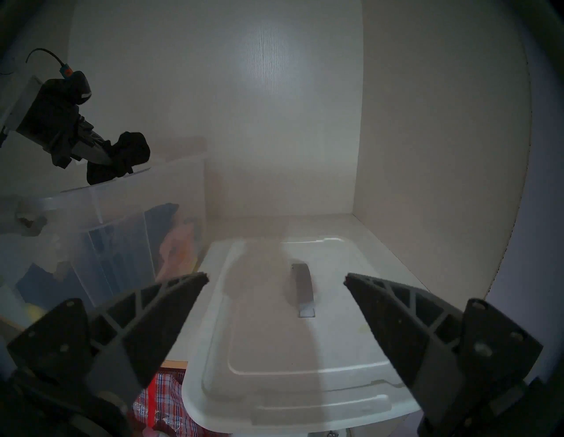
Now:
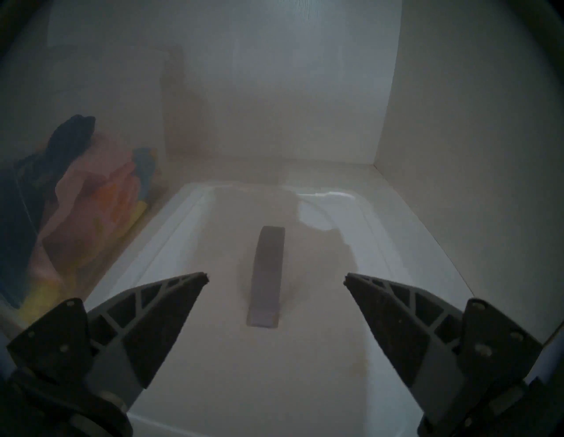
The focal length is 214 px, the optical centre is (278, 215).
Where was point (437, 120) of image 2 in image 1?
[391, 183]
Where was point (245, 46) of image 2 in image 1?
[252, 138]
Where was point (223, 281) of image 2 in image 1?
[275, 299]
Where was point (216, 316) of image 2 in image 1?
[279, 317]
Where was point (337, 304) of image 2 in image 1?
[346, 302]
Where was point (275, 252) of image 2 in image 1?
[305, 276]
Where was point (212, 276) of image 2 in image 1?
[267, 297]
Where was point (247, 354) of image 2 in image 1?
[303, 331]
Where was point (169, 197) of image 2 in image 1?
[213, 252]
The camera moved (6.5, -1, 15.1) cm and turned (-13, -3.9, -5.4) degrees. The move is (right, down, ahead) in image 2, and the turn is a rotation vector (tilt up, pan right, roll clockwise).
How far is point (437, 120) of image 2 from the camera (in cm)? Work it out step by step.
Same point in image 1: (391, 183)
Lens distortion: too large to triangulate
Estimated depth: about 28.8 cm
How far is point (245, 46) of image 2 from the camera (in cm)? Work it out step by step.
Same point in image 1: (252, 138)
Lens distortion: too large to triangulate
Estimated depth: about 41.9 cm
